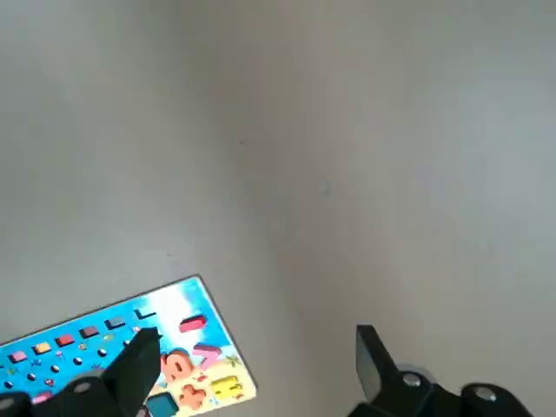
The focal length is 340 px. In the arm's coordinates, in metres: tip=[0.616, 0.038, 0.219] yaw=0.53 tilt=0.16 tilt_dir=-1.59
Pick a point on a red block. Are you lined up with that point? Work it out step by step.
Red block: pixel (197, 321)
Where the gripper would land: (288, 210)
Gap right in the picture: about -0.111 m
Gap up in the picture: about -0.139 m
Picture right, in the arm's axes = (cos(yaw), sin(yaw)) = (cos(0.53), sin(0.53)) = (0.863, 0.506)
Picture up, in the arm's axes = (-sin(yaw), cos(yaw)) = (-0.506, 0.863)
Move = gap right * picture right + gap up * picture up = -0.111 * (0.863, 0.506) + (-0.139) * (-0.506, 0.863) = (-0.025, -0.176) m
Target = tip + move = (0.616, 0.038) + (-0.025, -0.176) = (0.591, -0.138) m
Distance to move = sqrt((-0.025)^2 + (-0.176)^2) = 0.178 m
Lined up (within 0.02 m)? 0.178 >= 0.02, so no
